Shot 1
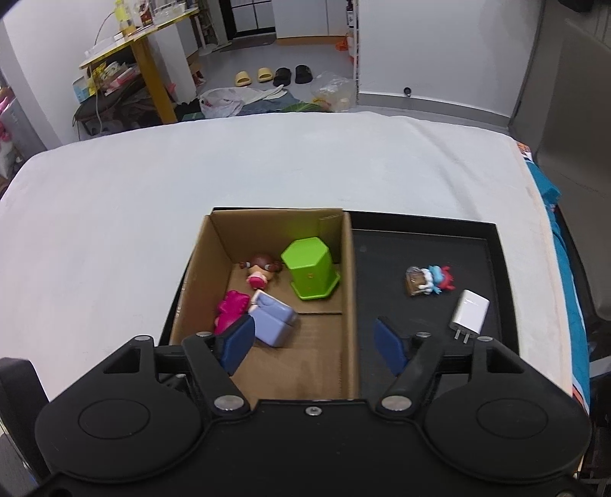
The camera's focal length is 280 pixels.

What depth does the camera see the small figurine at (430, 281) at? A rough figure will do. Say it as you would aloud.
Thirty-two centimetres
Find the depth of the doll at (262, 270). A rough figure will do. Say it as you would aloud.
Thirty-three centimetres
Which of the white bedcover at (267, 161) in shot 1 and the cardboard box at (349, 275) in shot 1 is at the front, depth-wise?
The cardboard box
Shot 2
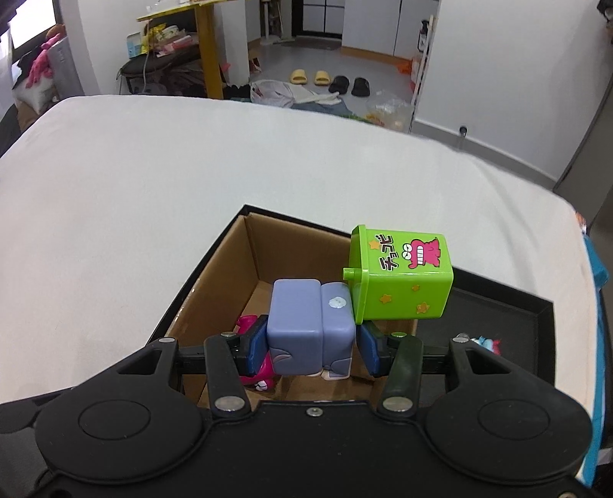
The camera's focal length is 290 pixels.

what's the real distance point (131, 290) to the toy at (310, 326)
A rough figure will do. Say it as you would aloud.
Twenty-eight centimetres
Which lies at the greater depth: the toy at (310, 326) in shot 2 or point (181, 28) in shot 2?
Point (181, 28) in shot 2
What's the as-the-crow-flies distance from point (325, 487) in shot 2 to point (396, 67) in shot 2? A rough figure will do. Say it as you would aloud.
Two hundred fifty-nine centimetres
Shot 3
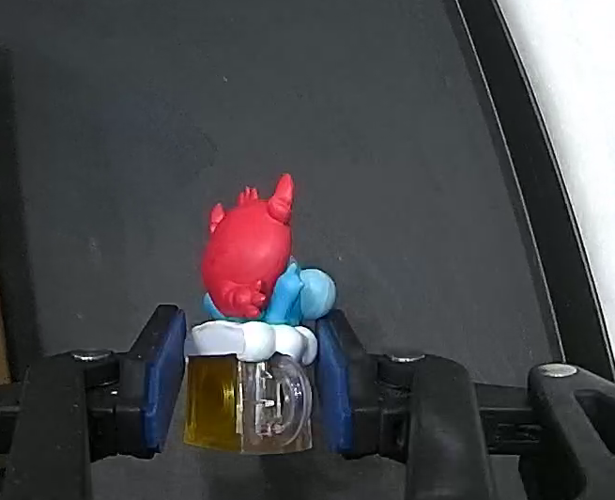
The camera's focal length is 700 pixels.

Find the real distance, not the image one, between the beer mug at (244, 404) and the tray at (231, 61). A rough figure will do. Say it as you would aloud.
Eighteen centimetres
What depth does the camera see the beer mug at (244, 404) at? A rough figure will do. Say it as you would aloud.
Thirteen centimetres
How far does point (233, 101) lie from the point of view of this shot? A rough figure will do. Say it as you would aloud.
Twenty-seven centimetres
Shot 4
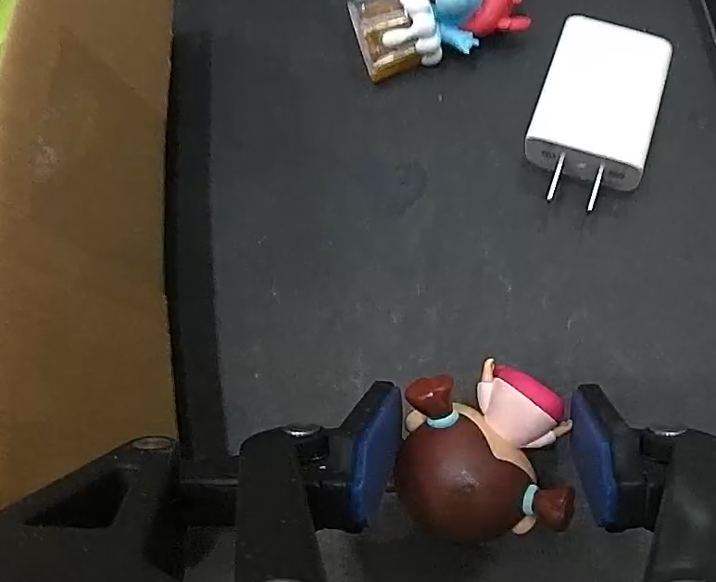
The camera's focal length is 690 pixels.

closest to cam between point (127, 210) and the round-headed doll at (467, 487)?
The round-headed doll at (467, 487)
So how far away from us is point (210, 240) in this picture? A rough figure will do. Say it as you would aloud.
Twenty-three centimetres
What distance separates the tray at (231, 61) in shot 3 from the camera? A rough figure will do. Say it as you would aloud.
Twenty-seven centimetres
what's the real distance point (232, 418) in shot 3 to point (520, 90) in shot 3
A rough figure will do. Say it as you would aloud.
Sixteen centimetres
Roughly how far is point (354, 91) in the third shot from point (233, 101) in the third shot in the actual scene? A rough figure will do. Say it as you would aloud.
Five centimetres
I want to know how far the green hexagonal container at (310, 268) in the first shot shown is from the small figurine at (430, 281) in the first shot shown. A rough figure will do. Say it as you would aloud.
Fourteen centimetres
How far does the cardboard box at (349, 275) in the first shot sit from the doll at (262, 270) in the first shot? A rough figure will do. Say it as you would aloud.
Twelve centimetres
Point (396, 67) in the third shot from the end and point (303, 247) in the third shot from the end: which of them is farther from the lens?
Point (396, 67) in the third shot from the end
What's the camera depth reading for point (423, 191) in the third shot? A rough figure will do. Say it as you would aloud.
Twenty-five centimetres
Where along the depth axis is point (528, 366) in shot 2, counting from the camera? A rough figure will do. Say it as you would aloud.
Twenty-five centimetres
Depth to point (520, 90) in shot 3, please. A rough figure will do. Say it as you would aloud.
Twenty-three centimetres
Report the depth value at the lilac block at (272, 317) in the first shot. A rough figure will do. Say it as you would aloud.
Twenty-eight centimetres
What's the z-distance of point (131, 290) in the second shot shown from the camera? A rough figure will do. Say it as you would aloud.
Twenty-nine centimetres
